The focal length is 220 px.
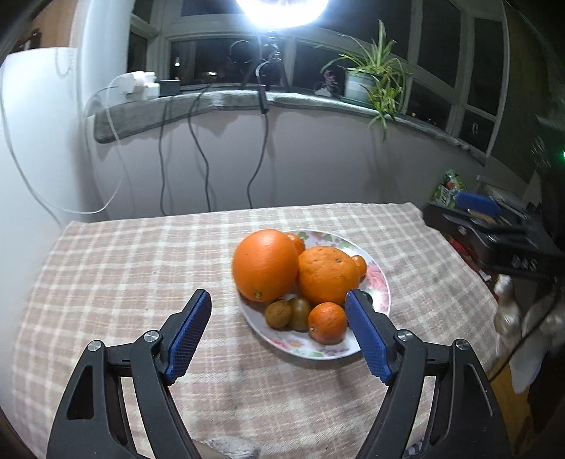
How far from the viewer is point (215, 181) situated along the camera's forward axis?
0.52m

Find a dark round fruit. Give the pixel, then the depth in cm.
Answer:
[300,312], 20.0 cm

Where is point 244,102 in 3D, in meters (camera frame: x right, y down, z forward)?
(-0.073, -0.287, 0.409)

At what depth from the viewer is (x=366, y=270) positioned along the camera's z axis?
25.2 cm

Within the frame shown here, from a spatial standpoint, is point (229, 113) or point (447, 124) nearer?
point (229, 113)

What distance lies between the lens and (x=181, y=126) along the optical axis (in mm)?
411

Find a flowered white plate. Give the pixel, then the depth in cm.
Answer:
(380, 286), 23.8 cm

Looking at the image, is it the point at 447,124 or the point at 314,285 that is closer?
the point at 314,285

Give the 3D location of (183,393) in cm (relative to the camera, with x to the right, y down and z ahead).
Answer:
(-8.8, 14.8, 14.7)

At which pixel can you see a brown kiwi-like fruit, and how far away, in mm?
[278, 314], 188 mm

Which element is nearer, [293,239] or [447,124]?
[293,239]

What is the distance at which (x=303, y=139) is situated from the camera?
50.4cm

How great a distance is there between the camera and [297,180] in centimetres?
57.7

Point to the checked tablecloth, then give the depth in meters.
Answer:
(123,265), 0.253 meters

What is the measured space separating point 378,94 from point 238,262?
19.46 inches

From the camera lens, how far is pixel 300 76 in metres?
0.99

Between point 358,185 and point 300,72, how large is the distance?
841mm

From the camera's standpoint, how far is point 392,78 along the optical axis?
0.42 m

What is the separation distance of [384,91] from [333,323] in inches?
20.09

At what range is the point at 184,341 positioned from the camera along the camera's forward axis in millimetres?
76

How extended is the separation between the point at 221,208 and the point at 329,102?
397mm
